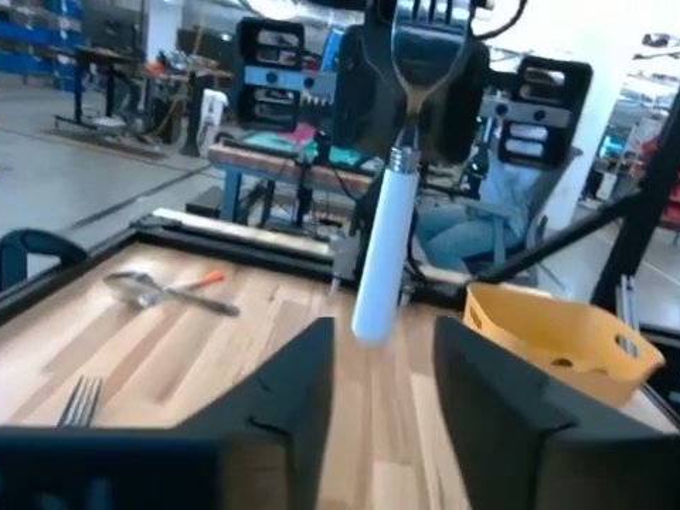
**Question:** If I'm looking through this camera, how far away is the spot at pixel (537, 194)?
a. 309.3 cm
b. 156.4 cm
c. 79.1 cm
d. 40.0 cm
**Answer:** b

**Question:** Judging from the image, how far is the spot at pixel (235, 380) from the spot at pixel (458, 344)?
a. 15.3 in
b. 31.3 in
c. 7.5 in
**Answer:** a

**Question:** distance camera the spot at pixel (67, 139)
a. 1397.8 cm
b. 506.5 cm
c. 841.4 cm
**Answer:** b

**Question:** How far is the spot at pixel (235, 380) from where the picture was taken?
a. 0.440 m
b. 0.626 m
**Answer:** a

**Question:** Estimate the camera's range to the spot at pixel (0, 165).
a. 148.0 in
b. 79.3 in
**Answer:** a

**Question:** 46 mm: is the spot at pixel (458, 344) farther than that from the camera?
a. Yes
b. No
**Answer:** a

